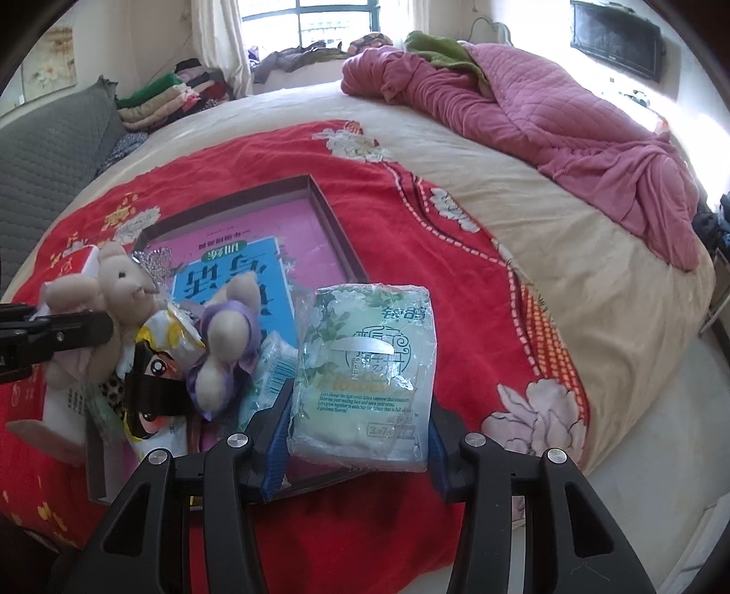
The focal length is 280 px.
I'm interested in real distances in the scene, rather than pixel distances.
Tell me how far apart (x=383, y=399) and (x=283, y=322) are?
0.129m

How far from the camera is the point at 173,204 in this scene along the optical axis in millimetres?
363

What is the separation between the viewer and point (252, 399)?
0.116 metres

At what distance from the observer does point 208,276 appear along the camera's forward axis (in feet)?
0.790

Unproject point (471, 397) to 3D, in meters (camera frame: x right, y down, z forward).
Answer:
(0.066, 0.050, 0.151)

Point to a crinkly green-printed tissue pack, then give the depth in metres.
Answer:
[363,375], 0.100 metres

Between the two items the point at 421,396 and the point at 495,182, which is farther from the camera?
the point at 495,182

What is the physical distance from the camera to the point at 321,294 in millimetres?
125

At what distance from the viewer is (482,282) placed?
0.717 feet

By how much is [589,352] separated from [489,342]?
0.095 meters

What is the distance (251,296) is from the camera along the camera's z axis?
13.0 cm

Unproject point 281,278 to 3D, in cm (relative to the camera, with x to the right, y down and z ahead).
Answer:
(-6.7, -2.9, 23.3)

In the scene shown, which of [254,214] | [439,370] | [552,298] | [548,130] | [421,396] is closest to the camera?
[421,396]

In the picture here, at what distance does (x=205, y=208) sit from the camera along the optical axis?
0.282 m

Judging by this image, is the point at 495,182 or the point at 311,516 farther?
the point at 495,182

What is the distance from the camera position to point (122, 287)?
116 millimetres

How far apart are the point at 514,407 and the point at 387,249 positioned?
16.2 cm

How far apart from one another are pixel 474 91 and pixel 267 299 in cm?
81.2
